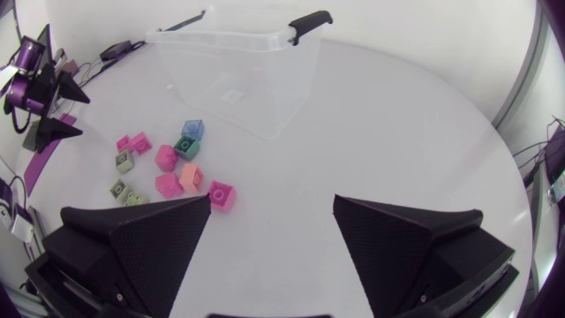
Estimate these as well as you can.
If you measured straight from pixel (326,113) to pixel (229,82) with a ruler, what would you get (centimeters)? Roughly 18.6 centimeters in a straight line.
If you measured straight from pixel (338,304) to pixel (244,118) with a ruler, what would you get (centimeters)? Roughly 29.1 centimeters in a straight line.
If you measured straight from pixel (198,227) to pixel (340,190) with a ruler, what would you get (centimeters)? Roughly 21.4 centimeters in a straight line.
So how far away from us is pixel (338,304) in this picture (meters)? Roughly 0.166 meters.
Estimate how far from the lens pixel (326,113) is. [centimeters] Pixel (326,113) sits about 35.6 centimeters away.
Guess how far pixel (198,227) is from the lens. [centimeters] The camera is 8.6 centimeters from pixel (198,227).
